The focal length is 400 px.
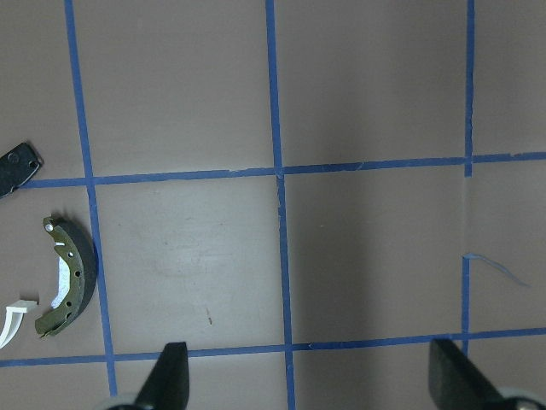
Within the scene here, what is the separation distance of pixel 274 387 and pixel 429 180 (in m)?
0.343

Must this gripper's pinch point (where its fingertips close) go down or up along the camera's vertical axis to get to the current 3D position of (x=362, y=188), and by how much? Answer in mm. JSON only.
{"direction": "up", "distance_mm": 81}

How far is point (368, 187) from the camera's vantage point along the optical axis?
1.650 ft

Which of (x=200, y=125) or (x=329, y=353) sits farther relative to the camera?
(x=329, y=353)

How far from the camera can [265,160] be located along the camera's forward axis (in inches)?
19.51

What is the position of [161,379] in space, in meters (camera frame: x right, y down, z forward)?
(-0.034, 0.052, 0.118)

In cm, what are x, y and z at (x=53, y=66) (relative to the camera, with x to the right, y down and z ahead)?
(-26.7, -16.9, 47.5)

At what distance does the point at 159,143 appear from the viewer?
19.29 inches

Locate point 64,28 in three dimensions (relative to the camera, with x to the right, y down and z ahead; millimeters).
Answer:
(-251, -212, 469)

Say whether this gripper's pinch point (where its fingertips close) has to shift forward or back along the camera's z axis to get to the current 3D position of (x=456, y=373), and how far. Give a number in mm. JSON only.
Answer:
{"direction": "back", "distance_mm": 38}

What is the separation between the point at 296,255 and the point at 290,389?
0.615 ft

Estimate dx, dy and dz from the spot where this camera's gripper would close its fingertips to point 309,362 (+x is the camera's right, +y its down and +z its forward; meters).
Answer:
(0.033, 0.153, 0.373)

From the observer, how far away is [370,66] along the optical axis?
1.583ft

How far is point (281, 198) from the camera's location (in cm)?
50.2

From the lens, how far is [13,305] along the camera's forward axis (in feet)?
1.625

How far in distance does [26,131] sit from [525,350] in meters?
0.712

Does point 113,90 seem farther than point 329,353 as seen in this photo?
No

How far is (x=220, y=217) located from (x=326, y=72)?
0.729ft

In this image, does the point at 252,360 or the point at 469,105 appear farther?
the point at 252,360

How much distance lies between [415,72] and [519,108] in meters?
0.142

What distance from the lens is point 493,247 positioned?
0.518m

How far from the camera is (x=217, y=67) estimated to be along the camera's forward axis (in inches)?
18.86

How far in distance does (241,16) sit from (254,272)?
1.033 feet

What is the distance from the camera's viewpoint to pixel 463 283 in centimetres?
52.3

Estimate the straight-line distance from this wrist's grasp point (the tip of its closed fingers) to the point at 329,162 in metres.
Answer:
0.360
